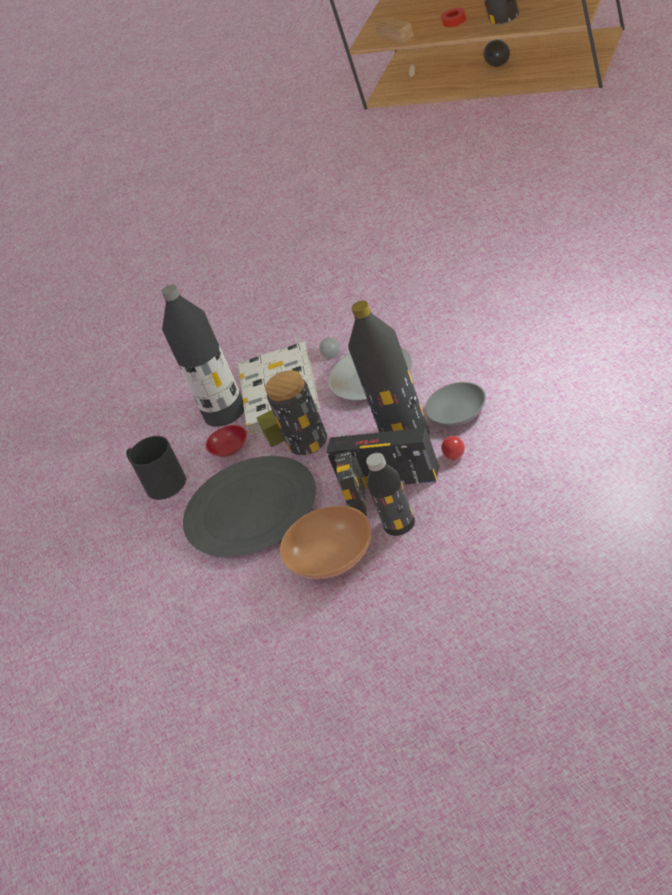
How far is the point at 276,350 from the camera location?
3003 millimetres

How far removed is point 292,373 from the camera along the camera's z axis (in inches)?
106.59

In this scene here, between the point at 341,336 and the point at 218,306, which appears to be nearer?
the point at 341,336

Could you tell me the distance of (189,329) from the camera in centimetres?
276.1

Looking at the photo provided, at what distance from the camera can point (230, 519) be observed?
2.689 metres

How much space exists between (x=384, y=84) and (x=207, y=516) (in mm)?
1523

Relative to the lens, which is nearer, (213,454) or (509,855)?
(509,855)

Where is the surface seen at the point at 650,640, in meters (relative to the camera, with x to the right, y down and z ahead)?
(0.473, 0.290, 2.210)

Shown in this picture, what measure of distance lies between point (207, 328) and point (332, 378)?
0.888 ft

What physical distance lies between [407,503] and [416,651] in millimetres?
293

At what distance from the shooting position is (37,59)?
14.974ft

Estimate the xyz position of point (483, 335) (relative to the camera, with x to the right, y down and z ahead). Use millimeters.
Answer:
(289, -220, 2879)

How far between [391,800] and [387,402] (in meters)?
0.760

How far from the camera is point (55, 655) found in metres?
2.566

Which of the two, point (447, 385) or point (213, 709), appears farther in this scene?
point (447, 385)

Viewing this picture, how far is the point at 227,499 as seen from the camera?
273.4 cm

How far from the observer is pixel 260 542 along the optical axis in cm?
260.8
